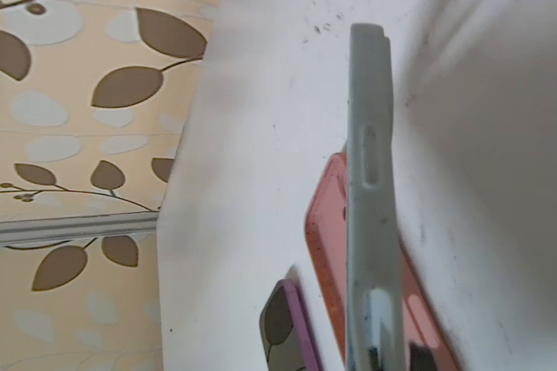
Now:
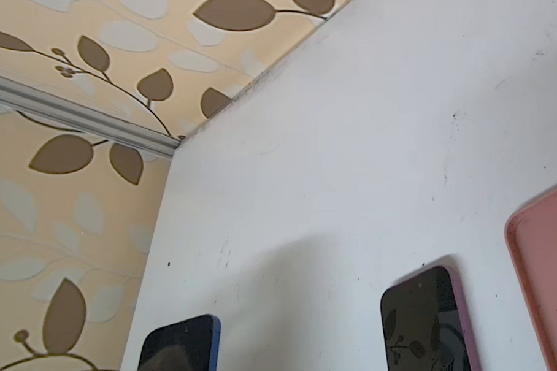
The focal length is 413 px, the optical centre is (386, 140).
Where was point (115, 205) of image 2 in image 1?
[123, 292]
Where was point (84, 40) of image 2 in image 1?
[19, 166]
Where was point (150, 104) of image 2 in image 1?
[114, 193]
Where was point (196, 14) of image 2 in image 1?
[95, 104]
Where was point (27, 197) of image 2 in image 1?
[40, 317]
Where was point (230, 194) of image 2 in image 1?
[188, 251]
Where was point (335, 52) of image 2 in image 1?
[212, 90]
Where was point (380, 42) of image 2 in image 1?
[230, 69]
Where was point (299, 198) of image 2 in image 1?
[217, 241]
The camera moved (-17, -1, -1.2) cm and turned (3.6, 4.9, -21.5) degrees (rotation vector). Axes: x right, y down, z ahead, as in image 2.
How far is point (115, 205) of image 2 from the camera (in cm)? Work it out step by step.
Match in image 1: (123, 292)
Lens distortion: small, but non-square pixels can throw off triangulation
Depth ≈ 81.0 cm
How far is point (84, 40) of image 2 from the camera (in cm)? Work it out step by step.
Match in image 1: (19, 166)
Lens distortion: small, but non-square pixels can throw off triangulation
Depth ≈ 63.6 cm
